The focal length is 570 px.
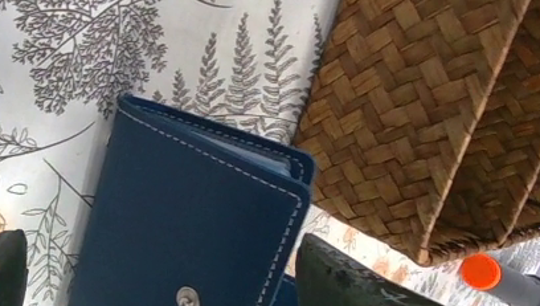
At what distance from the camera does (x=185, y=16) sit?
0.210 metres

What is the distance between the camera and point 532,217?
1.391 ft

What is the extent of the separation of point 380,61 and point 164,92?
98 mm

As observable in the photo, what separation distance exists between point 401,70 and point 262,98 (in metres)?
0.059

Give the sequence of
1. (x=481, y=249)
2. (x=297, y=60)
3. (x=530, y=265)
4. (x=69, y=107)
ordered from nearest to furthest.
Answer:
(x=69, y=107) < (x=297, y=60) < (x=481, y=249) < (x=530, y=265)

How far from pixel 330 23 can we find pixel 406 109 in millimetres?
58

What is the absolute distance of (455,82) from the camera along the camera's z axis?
0.790 feet

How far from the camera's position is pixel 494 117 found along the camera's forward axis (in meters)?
0.338

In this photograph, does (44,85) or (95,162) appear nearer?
(44,85)

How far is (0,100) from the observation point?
16.4cm

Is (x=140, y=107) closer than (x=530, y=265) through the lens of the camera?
Yes

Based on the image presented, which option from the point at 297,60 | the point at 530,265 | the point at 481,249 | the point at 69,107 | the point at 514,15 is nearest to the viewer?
the point at 69,107

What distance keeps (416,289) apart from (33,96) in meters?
0.412

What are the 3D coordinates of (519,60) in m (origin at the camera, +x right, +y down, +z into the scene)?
(0.129, -0.049, 0.332)

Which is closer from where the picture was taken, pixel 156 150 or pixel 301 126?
pixel 156 150

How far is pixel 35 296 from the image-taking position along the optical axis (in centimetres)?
20.1

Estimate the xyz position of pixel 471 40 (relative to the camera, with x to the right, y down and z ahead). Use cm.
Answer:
(7.6, -4.3, 23.8)

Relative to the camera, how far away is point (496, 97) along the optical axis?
13.29 inches

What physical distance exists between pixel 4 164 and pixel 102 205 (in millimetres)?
40

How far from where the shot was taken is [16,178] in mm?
178

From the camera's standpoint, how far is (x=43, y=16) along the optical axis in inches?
6.52

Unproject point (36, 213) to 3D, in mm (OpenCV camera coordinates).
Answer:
(-82, 21, 189)

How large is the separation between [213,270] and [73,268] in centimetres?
6.6
